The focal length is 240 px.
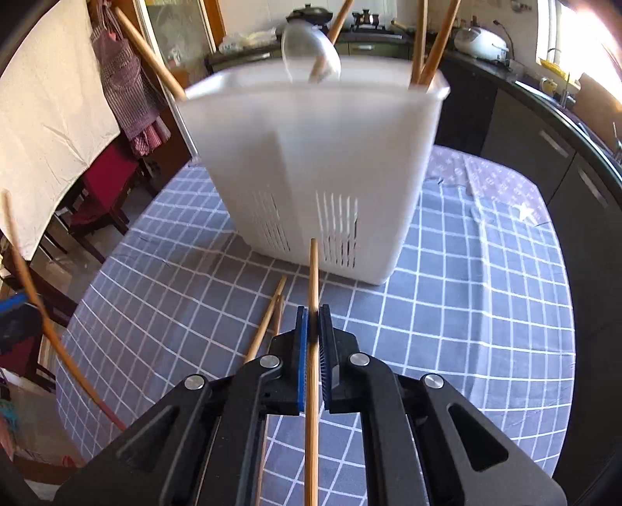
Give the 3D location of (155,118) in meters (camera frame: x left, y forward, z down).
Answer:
(0.759, 0.857, -0.684)

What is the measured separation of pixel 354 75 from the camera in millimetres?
108

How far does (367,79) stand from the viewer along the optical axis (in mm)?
107

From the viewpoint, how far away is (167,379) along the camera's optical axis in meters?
0.166

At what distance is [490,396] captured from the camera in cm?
12.5

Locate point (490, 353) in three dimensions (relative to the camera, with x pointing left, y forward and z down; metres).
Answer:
(-0.151, 0.145, 0.080)

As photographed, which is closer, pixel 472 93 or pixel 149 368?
pixel 149 368

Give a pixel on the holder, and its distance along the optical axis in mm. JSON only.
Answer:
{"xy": [311, 155], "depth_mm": 106}

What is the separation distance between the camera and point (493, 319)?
159 mm

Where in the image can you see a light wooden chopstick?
[313, 280]

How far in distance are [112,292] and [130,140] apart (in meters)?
1.080

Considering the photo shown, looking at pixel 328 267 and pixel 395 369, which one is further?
pixel 328 267

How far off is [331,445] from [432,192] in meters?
0.274

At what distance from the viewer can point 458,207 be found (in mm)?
232

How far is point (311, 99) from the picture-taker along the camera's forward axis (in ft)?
0.263

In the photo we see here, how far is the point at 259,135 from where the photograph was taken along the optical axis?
4.16 inches

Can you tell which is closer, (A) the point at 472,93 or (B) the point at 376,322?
(B) the point at 376,322

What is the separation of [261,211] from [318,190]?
0.177 feet

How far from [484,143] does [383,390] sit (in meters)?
1.063
